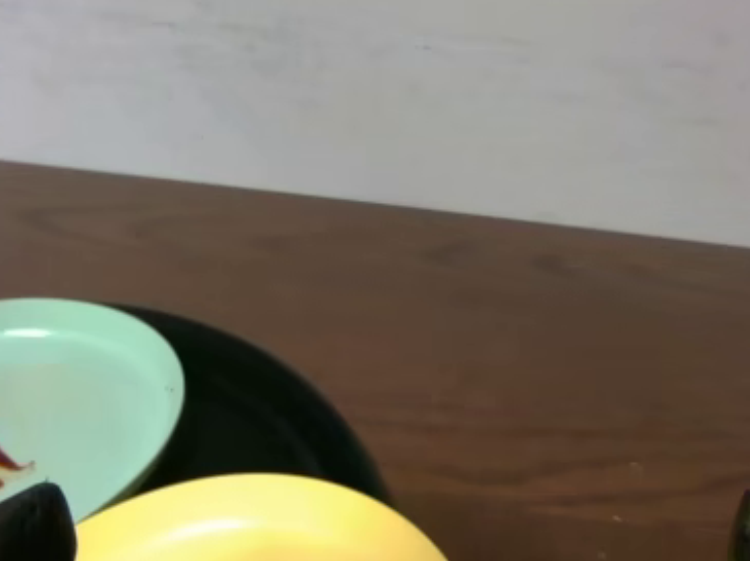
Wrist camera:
### To tow the small tray at x=259, y=426 further from the centre of the photo, which side of it should the rope be tied to, right or left?
left

### Is a small rightward camera yaw a good way to centre the small tray at x=259, y=426?
no

